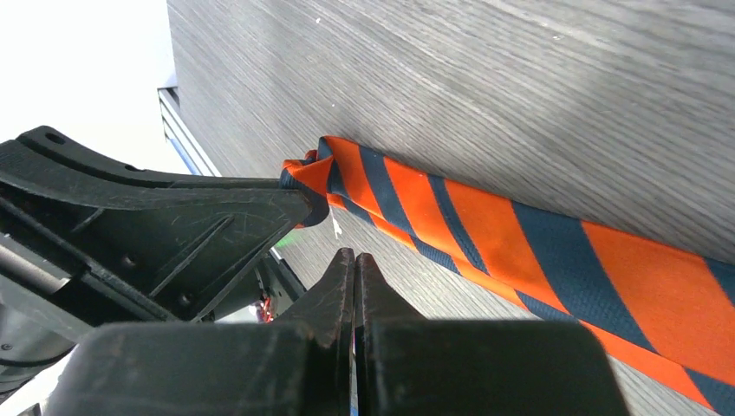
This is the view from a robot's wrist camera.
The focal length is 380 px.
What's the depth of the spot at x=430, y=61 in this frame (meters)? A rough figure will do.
Around 0.15 m.
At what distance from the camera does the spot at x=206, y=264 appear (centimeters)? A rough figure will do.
Around 18 cm.
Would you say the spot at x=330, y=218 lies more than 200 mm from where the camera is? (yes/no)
Yes.
